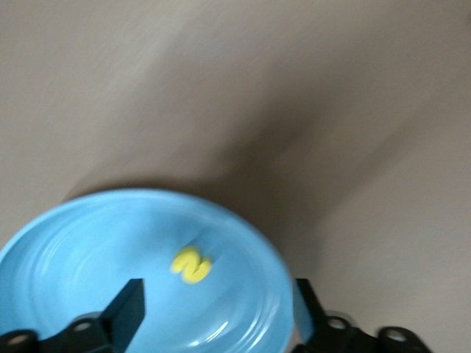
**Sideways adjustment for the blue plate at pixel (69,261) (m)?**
Left 0.103 meters.

